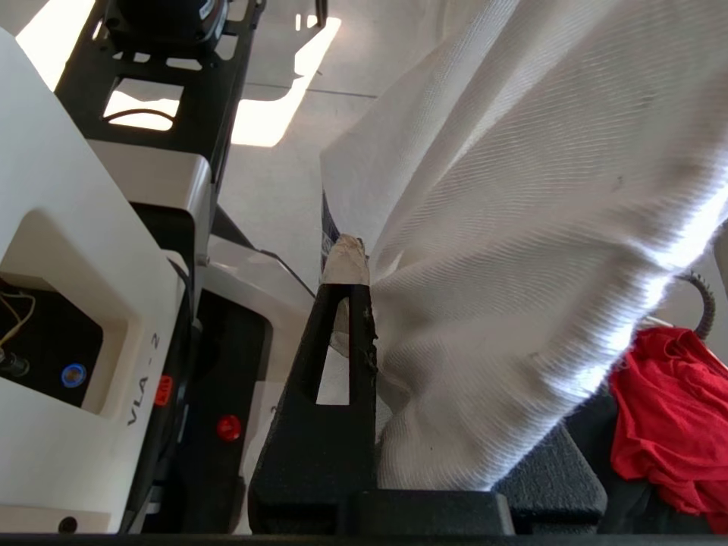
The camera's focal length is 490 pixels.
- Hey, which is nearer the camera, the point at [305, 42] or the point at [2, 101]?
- the point at [2, 101]
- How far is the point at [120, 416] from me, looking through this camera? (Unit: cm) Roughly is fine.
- around 30 centimeters
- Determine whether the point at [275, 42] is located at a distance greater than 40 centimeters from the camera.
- yep
